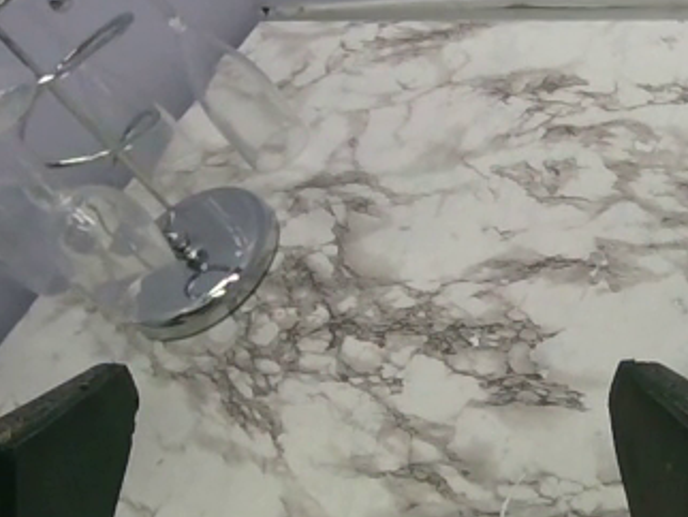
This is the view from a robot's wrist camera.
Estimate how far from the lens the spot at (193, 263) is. 69.2 cm
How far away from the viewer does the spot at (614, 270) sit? 51.2 cm
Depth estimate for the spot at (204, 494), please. 56.2 cm
